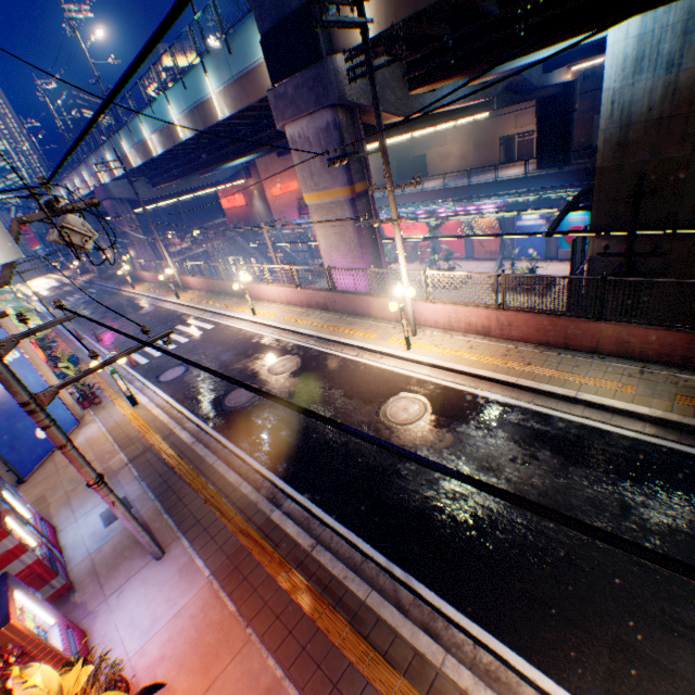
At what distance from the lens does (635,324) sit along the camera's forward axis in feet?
27.8

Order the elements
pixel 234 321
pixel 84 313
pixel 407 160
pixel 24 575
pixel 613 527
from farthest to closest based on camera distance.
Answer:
pixel 407 160 > pixel 84 313 > pixel 234 321 > pixel 24 575 > pixel 613 527

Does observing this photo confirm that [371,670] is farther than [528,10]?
No

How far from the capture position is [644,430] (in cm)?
740

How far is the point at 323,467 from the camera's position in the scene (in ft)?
28.4

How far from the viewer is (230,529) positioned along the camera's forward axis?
295 inches

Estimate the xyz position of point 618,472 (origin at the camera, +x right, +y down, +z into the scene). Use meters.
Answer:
(5.27, 2.44, 6.75)

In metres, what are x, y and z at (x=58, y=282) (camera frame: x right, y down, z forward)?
(-44.40, -9.91, 53.31)

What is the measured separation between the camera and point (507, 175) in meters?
37.7

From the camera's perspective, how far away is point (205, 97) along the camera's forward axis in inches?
725

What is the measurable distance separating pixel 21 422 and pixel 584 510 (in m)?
15.2

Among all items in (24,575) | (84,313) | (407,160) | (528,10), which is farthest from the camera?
(407,160)

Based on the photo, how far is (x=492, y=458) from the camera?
7.71 meters

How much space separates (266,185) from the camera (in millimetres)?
45094

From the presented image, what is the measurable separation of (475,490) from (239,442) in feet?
21.7

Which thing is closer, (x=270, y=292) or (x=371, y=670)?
(x=371, y=670)

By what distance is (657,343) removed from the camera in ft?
27.6

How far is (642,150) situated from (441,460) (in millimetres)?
16711

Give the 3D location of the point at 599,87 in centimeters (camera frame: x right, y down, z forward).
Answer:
(2750, -2832, 3784)

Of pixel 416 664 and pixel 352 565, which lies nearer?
pixel 416 664

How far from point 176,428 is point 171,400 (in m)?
2.55

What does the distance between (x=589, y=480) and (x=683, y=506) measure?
4.40 feet

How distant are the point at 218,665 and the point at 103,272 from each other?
2084 inches
